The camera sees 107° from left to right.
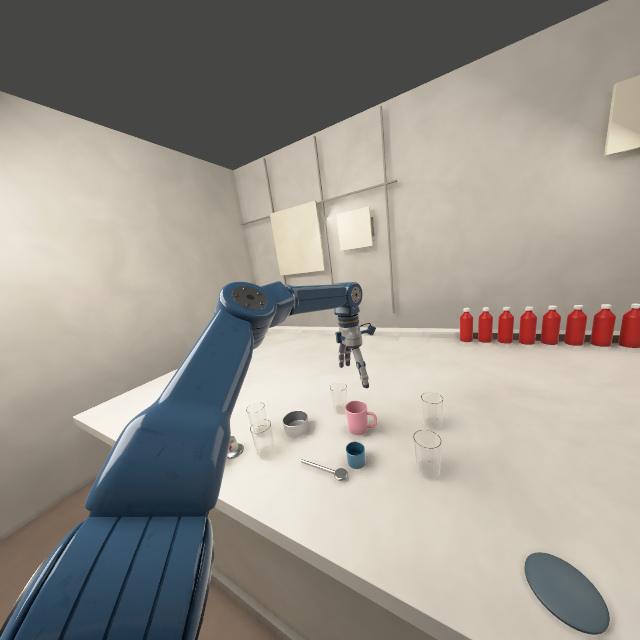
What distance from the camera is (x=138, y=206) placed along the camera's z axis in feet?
6.647

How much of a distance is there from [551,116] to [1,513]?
170.11 inches

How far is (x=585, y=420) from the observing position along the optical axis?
2.579ft

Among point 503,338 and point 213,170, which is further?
point 213,170

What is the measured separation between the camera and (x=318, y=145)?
2.352 meters

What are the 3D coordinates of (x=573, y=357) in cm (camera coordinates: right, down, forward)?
(127.5, 18.9, 117.6)

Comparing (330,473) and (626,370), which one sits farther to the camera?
(626,370)

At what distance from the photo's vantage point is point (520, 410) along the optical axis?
0.871 metres

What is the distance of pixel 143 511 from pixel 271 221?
2927mm

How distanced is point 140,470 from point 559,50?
9.245ft

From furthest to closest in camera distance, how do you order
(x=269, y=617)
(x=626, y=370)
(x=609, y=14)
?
(x=609, y=14) → (x=626, y=370) → (x=269, y=617)

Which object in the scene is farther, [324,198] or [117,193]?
[324,198]

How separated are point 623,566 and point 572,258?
2039 millimetres

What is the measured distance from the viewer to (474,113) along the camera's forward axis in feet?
5.776

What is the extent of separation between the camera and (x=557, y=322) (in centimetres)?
129.6

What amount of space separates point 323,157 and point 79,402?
2.940m

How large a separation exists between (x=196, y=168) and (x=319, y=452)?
297.5cm

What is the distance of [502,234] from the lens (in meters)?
1.875

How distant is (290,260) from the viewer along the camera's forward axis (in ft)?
9.128

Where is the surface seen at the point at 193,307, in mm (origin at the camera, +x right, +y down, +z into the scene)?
(-1330, -131, 2458)

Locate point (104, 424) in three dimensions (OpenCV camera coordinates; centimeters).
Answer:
(-107.1, 51.9, 116.2)

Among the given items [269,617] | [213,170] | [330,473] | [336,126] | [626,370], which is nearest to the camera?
[330,473]

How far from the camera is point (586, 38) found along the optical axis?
4.719ft
